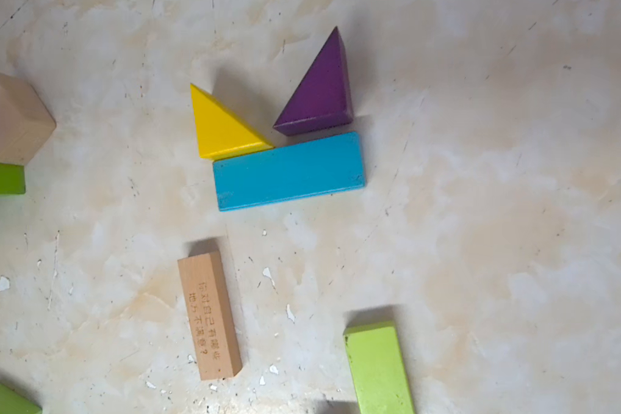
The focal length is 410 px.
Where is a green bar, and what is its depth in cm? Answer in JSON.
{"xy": [373, 342], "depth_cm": 23.4}
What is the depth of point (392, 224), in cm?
24.1
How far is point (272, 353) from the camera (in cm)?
26.8
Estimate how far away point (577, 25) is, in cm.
20.9
